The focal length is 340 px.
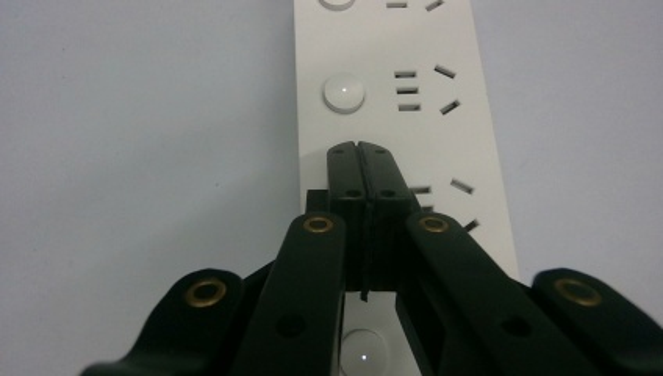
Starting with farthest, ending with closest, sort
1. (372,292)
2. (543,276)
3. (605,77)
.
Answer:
(605,77)
(372,292)
(543,276)

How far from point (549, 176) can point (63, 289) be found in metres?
0.207

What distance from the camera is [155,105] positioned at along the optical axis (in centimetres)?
15.3

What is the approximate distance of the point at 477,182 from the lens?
11.4 cm

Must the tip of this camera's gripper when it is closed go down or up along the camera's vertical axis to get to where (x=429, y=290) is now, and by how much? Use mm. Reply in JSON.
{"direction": "down", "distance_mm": 24}

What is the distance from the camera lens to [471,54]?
126 millimetres

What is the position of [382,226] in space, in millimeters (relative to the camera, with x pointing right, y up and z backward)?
(12, -9, -80)

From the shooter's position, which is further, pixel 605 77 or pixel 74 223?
pixel 605 77

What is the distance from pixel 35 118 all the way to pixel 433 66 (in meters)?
0.173

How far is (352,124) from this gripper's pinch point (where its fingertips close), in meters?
0.021

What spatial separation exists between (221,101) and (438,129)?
0.096 m

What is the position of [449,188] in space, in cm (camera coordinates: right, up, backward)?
(3.9, 0.0, -11.3)

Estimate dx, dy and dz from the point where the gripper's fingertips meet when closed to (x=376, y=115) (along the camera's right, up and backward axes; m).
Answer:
(0.011, 0.021, -0.012)

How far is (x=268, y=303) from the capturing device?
2.16 inches

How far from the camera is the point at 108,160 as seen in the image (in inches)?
5.75

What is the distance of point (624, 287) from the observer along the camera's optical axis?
0.136 m

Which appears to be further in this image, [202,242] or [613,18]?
[613,18]

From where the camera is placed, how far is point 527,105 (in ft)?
0.512

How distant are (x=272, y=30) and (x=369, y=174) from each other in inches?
4.36

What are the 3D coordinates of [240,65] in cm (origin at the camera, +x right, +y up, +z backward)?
(-4.3, 5.8, -15.8)

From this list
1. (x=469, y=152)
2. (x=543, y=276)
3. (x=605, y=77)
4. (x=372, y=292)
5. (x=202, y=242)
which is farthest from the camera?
(x=605, y=77)

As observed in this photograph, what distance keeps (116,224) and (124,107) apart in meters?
0.054

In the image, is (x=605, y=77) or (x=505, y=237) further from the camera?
(x=605, y=77)

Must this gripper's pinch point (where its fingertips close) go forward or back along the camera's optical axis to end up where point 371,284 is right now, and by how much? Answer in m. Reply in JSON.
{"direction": "back", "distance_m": 0.023}

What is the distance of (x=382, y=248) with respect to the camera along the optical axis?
0.082 meters

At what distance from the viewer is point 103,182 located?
143 millimetres

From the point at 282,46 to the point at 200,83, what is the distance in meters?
0.042
